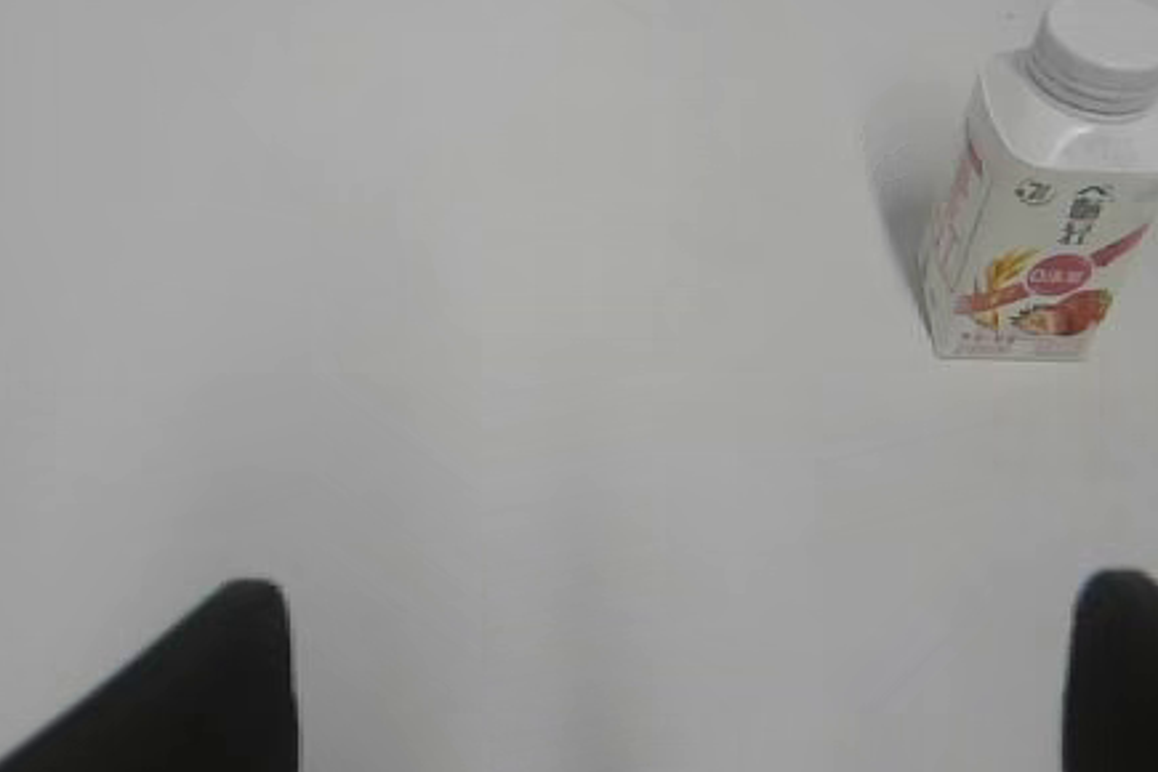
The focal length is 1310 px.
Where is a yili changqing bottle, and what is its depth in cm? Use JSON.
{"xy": [1050, 211], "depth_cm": 40.4}
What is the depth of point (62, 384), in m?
0.415
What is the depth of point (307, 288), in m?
0.447
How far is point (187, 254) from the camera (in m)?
0.454
